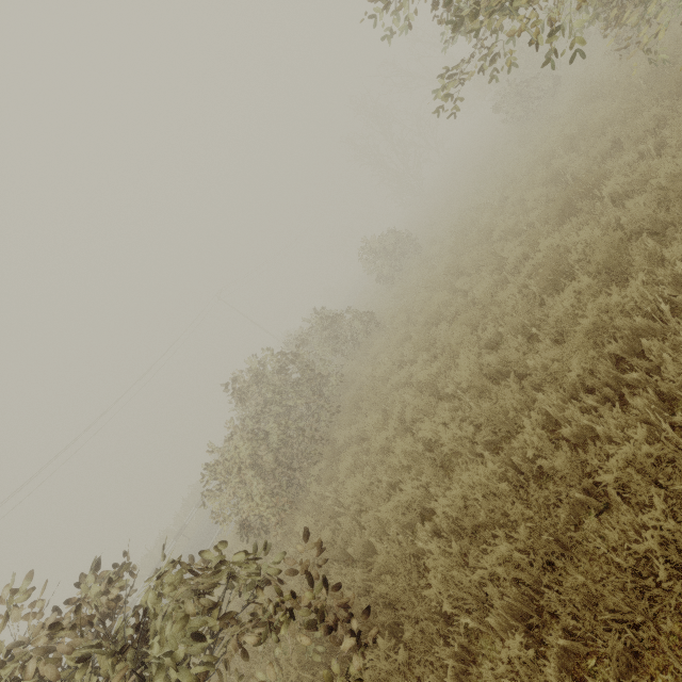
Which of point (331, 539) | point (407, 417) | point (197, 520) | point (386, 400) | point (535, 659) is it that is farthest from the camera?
point (197, 520)

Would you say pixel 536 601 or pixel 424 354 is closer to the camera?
pixel 536 601

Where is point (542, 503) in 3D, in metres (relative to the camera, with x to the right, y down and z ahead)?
(2.02, 1.63, 3.42)

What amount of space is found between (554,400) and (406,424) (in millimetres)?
3452

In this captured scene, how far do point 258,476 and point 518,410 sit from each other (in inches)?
263

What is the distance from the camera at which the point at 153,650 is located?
9.96 ft

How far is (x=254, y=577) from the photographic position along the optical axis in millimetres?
3582

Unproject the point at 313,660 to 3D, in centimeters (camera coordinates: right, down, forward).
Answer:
(-36, 419, 448)

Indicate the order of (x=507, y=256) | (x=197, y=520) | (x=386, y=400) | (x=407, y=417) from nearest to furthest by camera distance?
1. (x=407, y=417)
2. (x=507, y=256)
3. (x=386, y=400)
4. (x=197, y=520)

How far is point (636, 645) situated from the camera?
2.34 metres

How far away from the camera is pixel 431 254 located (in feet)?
48.1

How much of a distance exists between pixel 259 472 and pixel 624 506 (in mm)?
8393

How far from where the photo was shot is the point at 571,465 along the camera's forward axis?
3371mm

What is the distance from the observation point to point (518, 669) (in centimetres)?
286

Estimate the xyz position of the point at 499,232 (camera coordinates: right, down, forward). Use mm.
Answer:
(4035, -2758, 8695)

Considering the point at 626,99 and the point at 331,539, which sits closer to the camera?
the point at 331,539

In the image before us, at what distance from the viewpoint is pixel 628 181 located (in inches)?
224

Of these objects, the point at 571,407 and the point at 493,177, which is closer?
the point at 571,407

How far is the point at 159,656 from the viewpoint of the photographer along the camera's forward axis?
316cm

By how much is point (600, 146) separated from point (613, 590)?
8144 millimetres

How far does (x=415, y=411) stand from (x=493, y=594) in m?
3.35

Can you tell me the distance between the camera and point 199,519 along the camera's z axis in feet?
76.2
